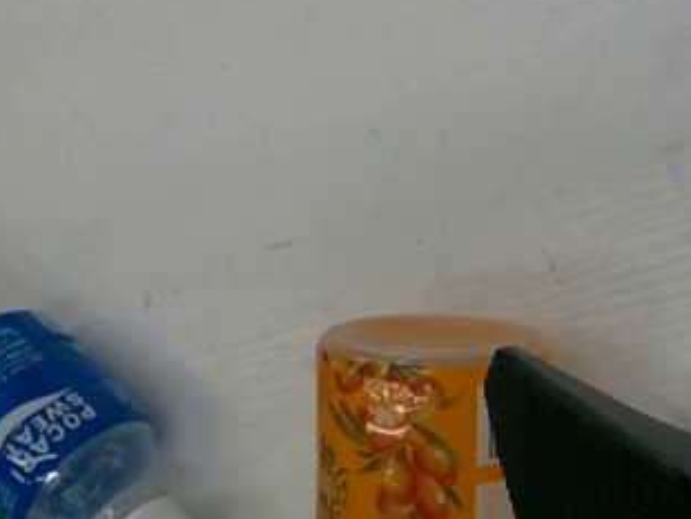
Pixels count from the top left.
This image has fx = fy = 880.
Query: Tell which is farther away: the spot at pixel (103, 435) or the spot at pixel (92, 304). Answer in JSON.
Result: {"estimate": "spot at pixel (92, 304)"}
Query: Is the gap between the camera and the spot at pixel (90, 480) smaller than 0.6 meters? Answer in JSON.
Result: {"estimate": true}
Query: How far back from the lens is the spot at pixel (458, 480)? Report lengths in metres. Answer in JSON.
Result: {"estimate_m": 0.22}
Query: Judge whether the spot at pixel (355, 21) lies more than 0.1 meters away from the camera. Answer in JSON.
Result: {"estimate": true}
